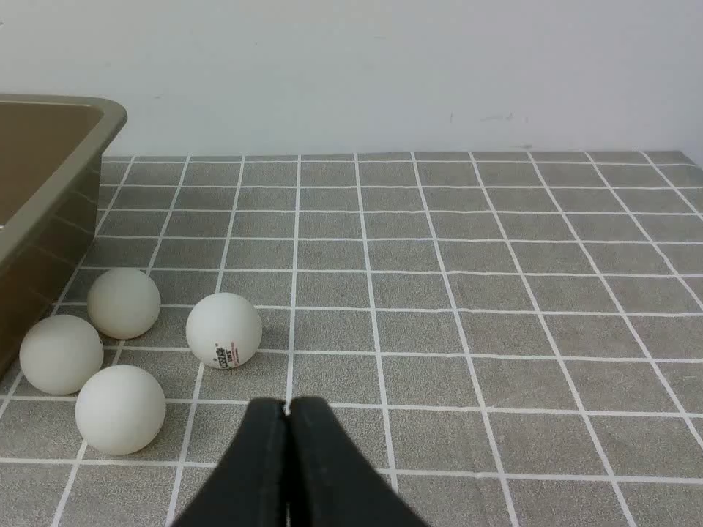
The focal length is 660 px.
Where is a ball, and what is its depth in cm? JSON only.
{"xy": [119, 403], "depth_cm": 29.1}
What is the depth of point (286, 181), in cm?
53.6
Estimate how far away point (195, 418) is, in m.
0.328
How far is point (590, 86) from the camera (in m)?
0.546
